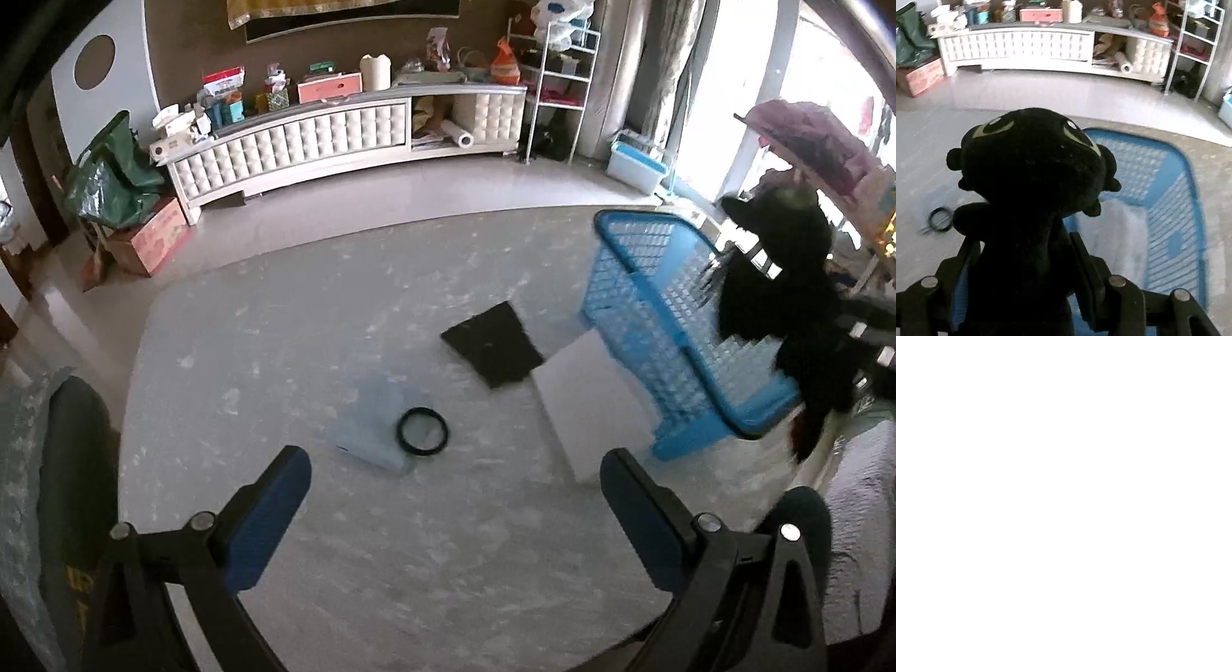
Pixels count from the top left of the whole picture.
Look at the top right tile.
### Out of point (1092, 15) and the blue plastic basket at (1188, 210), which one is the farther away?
point (1092, 15)

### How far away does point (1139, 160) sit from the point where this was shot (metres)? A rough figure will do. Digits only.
0.31

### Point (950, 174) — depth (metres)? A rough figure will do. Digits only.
0.37

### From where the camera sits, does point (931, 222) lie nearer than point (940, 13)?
yes

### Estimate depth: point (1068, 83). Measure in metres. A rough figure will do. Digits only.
1.45

